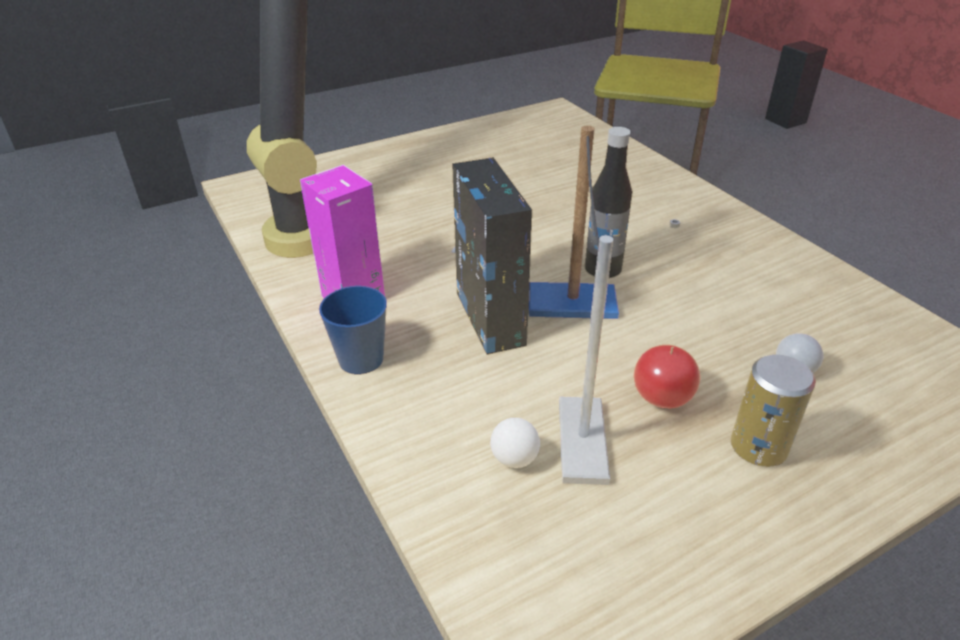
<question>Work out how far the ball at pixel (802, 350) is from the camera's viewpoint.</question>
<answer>The ball at pixel (802, 350) sits about 91.6 centimeters away.</answer>
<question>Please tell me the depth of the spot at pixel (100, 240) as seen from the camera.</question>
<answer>I'd say 273.6 centimeters.</answer>
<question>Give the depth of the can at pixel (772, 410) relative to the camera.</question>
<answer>It's roughly 77.6 centimeters from the lens.</answer>
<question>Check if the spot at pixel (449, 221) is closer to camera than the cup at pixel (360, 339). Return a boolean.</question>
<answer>False</answer>
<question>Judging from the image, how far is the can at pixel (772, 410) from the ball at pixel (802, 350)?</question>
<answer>I'd say 18.0 centimeters.</answer>
